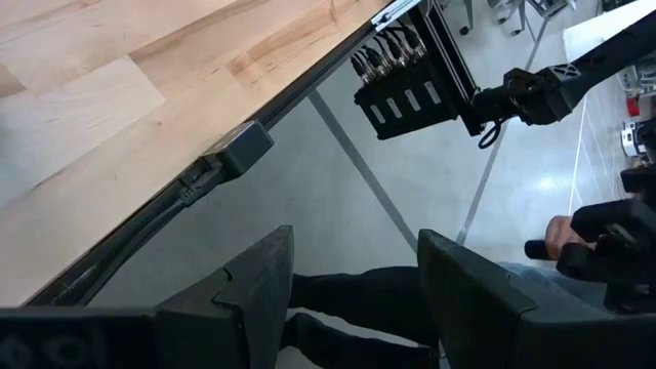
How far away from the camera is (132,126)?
257mm

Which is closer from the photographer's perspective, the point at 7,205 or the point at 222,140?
the point at 7,205

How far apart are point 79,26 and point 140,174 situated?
0.117 metres

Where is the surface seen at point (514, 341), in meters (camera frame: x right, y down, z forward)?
(0.035, 0.029, 0.062)

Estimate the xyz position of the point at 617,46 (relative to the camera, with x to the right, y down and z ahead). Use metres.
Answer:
(0.404, -0.197, 0.462)

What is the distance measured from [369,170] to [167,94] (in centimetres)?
150.4

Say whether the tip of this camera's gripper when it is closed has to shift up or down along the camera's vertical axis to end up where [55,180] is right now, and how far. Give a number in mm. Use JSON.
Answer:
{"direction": "up", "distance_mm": 23}

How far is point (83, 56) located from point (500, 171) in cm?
316.9

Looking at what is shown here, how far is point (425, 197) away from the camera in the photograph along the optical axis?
2.070 m

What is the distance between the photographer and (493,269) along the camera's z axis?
76mm

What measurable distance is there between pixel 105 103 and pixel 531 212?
3.749 meters

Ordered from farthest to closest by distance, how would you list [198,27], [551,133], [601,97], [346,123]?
[601,97]
[551,133]
[346,123]
[198,27]

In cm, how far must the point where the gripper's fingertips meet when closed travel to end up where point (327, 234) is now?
139.3

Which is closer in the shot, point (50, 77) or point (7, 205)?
point (7, 205)

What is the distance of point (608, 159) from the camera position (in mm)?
5548

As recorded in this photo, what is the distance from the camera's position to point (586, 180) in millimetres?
4927

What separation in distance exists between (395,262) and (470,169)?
1197mm

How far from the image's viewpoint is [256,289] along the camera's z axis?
70mm

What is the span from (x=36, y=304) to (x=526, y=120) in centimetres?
64.6

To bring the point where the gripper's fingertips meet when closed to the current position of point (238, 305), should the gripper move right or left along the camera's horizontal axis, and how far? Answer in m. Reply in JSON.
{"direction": "left", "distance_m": 0.027}

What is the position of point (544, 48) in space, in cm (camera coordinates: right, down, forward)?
(305.5, -197.1, 467.5)

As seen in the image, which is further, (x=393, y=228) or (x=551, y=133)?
(x=551, y=133)

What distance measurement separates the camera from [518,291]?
0.066 meters

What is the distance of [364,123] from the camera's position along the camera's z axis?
1779 millimetres

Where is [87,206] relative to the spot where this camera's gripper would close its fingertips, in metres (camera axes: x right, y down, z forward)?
(-0.181, -0.005, 0.122)

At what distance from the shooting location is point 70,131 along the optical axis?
23.1 cm

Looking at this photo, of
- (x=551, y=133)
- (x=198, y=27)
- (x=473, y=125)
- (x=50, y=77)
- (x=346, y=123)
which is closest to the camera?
(x=50, y=77)
